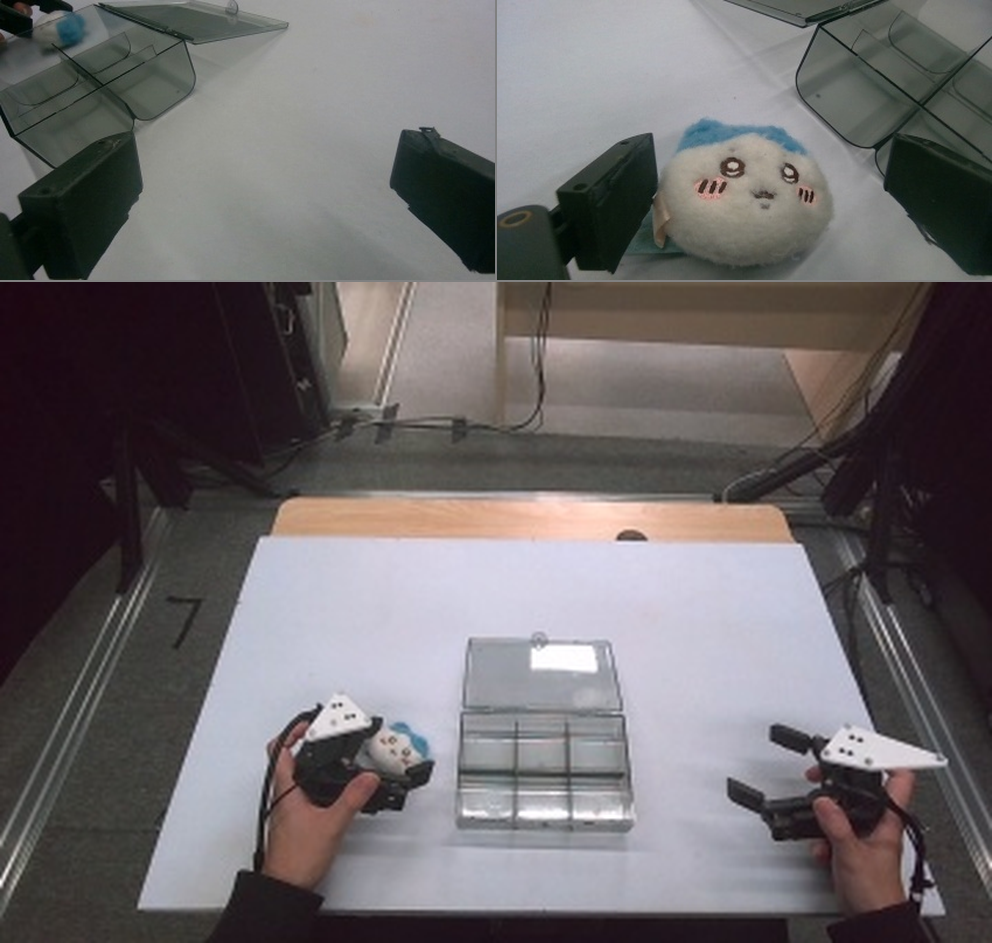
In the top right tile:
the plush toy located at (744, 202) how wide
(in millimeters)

approximately 63 millimeters

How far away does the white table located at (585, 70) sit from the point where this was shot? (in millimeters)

approximately 134 millimeters

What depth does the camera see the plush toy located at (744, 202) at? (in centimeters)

approximately 8.0 centimeters

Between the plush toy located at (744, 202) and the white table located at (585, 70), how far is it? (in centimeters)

approximately 11.6 centimeters

